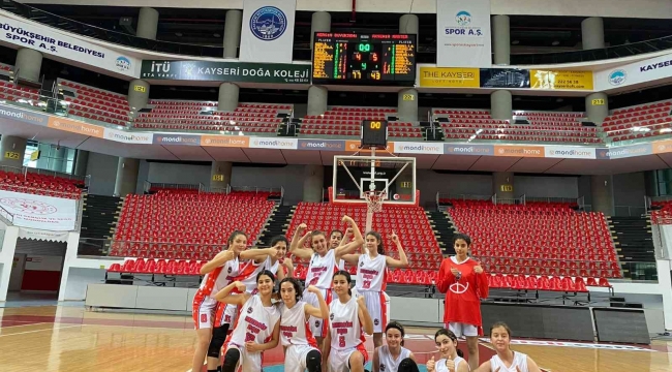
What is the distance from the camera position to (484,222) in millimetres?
17703

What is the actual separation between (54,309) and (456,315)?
38.2ft

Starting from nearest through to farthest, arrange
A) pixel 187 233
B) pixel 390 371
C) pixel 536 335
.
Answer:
1. pixel 390 371
2. pixel 536 335
3. pixel 187 233

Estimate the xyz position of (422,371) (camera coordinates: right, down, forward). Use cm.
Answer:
(108, 232, 543)

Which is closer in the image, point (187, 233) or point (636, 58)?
point (187, 233)

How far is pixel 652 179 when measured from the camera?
2202 centimetres

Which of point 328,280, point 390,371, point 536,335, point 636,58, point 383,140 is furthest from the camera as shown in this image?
point 636,58

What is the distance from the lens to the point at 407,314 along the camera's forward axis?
38.7ft

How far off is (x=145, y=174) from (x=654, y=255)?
24.0m

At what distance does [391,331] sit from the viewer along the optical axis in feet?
14.0

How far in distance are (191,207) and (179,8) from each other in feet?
36.0

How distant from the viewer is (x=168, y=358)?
6.11 m

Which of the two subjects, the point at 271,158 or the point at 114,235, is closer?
the point at 114,235

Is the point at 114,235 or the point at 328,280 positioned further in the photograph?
the point at 114,235

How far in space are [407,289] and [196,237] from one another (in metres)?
8.22

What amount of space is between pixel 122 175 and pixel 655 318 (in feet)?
74.0

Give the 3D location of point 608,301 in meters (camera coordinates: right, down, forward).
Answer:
(7.33, 3.10, 11.67)

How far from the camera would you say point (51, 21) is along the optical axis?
19.6 metres

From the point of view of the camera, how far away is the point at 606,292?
13.1 metres

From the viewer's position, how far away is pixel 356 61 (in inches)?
747

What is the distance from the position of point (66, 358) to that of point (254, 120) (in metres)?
16.1

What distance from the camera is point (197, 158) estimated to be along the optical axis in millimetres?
21453

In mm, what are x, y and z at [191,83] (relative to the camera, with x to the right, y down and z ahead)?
(-7348, -5241, 22094)
